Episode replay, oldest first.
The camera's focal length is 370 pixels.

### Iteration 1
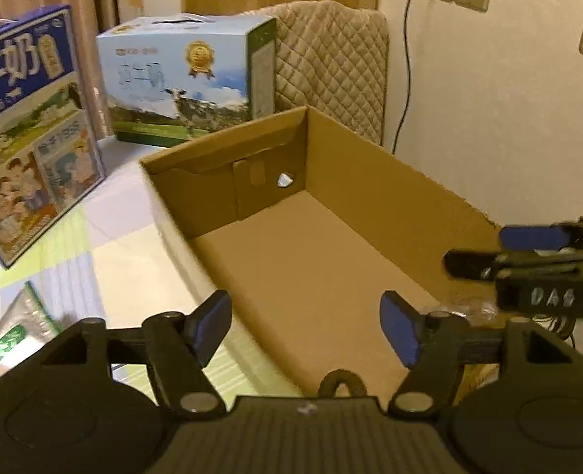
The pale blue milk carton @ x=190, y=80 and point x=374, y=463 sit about 20.4 inches from each other.
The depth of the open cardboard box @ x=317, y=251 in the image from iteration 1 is 16.8 inches.

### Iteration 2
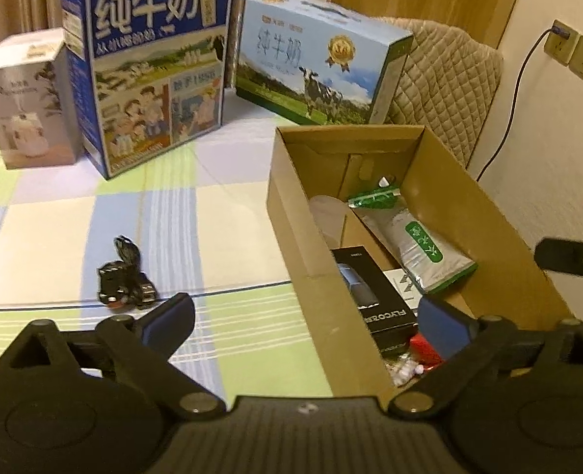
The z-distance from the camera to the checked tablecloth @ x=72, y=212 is 16.9 inches.
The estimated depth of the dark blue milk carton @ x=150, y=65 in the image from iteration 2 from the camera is 16.2 inches.
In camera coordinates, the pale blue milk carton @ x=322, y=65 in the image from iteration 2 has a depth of 21.0 inches.
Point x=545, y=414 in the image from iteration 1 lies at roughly 1.9 inches from the camera.
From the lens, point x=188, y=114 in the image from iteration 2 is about 20.4 inches away.
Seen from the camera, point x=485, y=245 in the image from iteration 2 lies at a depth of 15.1 inches.
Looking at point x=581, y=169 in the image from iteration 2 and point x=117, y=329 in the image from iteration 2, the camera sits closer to point x=117, y=329 in the image from iteration 2.
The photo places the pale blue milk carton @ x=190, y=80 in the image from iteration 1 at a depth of 18.5 inches.
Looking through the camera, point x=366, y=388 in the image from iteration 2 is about 10.1 inches away.
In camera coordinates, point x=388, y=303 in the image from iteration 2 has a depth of 13.1 inches.
